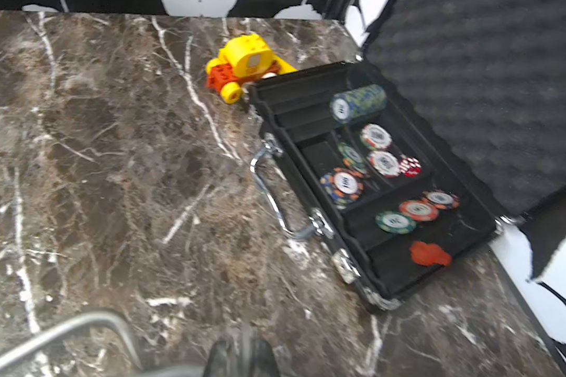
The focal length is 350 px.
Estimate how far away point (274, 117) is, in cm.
45.3
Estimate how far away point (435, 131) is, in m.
0.468
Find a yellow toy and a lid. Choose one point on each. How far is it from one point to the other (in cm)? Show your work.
Yellow toy: pixel (246, 61), depth ≈ 46.0 cm
Lid: pixel (542, 81), depth ≈ 36.0 cm
Gap across the image ≈ 30.3 cm
Depth gap = 46.0 - 36.0 = 10.0 cm
Straight-line distance = √(gap across the image² + depth gap²) = √(30.3² + 10.0²) = 31.9 cm
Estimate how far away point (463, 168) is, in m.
0.441
